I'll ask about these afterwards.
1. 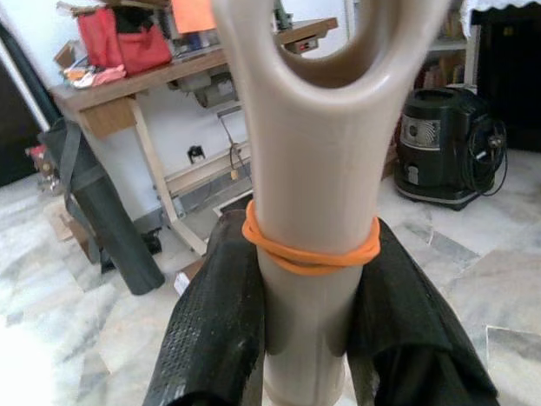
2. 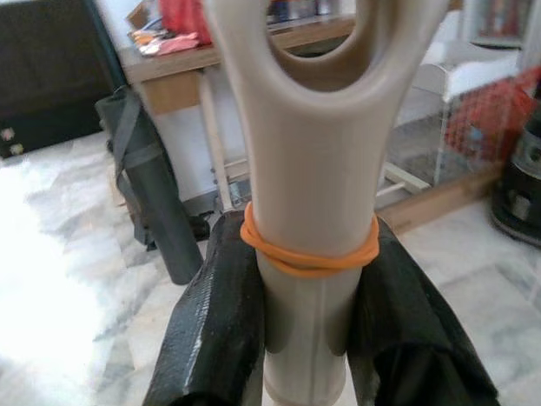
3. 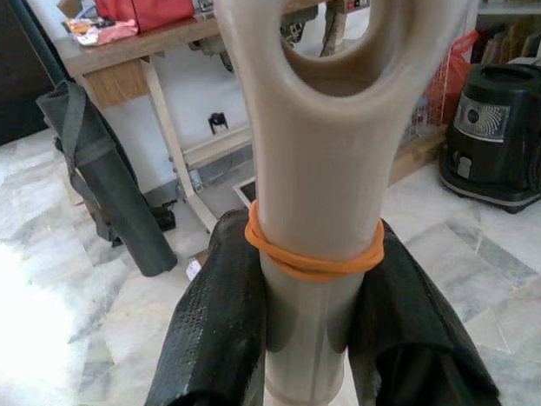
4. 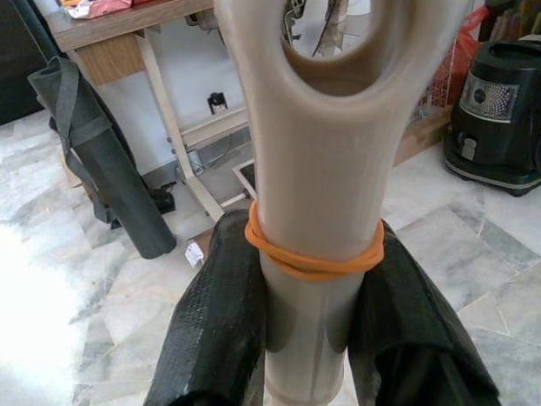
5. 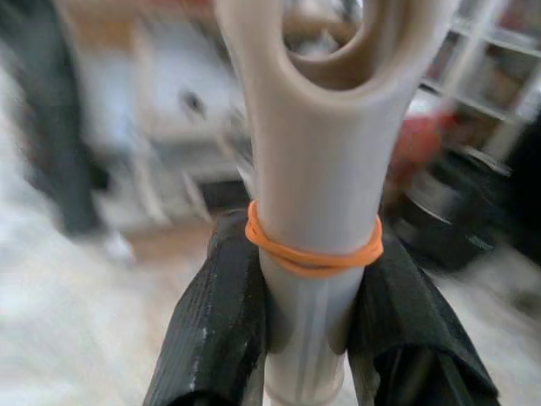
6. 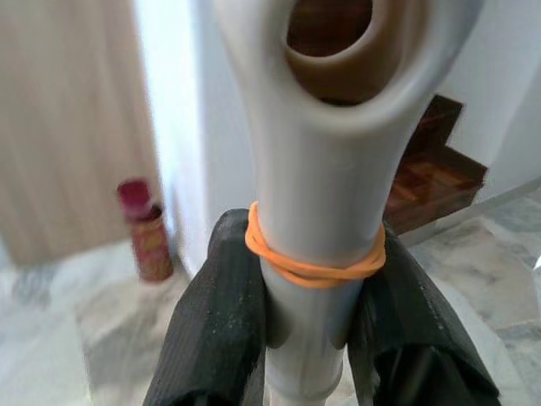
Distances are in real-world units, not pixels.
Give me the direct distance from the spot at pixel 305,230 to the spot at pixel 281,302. 1.8 centimeters
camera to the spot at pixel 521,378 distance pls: 86.0 centimeters
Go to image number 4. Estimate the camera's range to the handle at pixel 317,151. 6.7 centimeters
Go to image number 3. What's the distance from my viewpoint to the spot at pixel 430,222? 115.1 centimeters
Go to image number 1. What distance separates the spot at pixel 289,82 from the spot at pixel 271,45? 0.7 centimeters
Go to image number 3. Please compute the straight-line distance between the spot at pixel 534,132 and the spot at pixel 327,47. 73.7 centimeters
